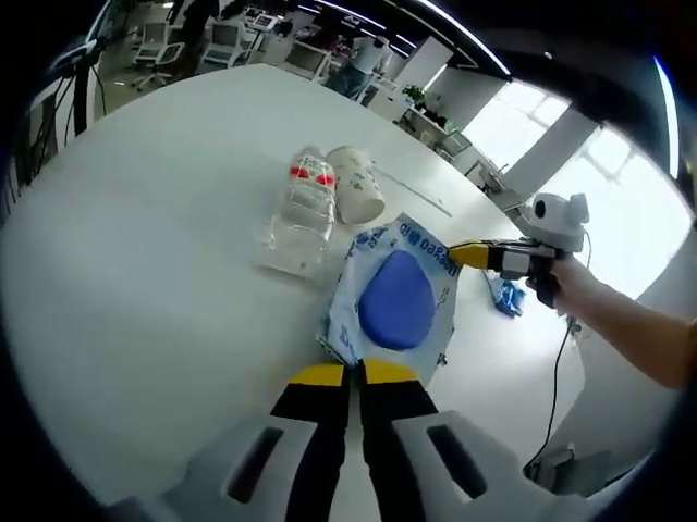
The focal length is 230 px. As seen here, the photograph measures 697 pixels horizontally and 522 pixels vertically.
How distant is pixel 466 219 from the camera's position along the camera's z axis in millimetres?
579

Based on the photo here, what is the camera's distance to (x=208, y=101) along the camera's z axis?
0.947 ft

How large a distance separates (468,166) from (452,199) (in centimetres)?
301.4

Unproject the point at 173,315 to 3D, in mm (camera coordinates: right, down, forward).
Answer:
(-127, 40, 121)

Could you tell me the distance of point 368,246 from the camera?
194 millimetres

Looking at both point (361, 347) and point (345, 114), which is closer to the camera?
point (361, 347)

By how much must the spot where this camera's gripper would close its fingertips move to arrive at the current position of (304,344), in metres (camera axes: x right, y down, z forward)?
(-0.036, 0.016, 0.042)

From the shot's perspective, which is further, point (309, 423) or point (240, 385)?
point (240, 385)

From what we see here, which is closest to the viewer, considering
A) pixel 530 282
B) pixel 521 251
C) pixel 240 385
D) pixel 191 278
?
pixel 240 385

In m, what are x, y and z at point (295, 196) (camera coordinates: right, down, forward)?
(-0.049, -0.052, 0.180)

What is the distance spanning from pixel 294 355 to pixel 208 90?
20.87 inches

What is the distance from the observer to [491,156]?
9.698ft

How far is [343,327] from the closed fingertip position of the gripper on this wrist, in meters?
0.012

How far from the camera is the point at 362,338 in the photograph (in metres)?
0.141

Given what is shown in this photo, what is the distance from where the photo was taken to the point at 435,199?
1.692ft

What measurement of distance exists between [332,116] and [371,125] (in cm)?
19.8

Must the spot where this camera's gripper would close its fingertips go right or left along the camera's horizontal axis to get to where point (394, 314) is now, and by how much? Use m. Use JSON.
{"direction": "right", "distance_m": 0.033}

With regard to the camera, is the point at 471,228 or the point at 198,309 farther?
the point at 471,228

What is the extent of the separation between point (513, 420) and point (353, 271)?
0.359 m

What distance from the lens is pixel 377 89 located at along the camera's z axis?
2.313 metres

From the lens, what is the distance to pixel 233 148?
252mm

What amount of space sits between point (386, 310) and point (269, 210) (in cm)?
15.6

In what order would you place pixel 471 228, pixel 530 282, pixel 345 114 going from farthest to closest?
pixel 345 114 > pixel 471 228 > pixel 530 282

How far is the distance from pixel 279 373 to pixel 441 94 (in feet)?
22.151

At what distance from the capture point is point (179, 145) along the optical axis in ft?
0.662

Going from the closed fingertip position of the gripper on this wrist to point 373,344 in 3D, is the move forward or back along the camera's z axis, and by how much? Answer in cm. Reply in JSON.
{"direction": "forward", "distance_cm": 2.2}

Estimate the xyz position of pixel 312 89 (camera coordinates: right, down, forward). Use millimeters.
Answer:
(-148, -587, 629)
